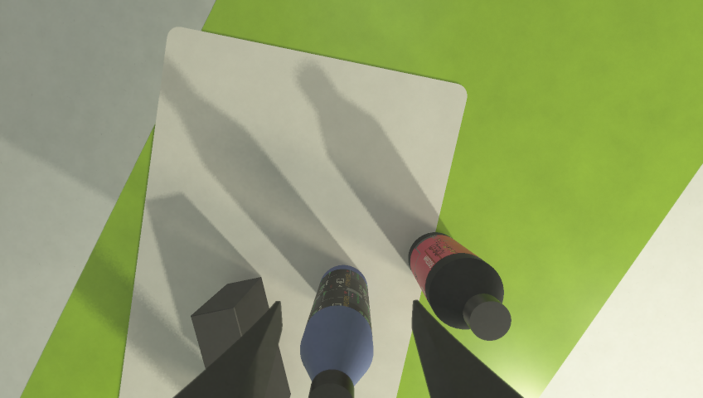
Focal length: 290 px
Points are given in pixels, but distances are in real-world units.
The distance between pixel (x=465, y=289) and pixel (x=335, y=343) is 11.0 centimetres.
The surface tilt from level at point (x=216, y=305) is 90°.
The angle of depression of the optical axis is 84°.
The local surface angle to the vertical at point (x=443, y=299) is 33°.
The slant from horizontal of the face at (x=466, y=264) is 57°.
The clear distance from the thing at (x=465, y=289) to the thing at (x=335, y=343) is 5.7 centimetres.
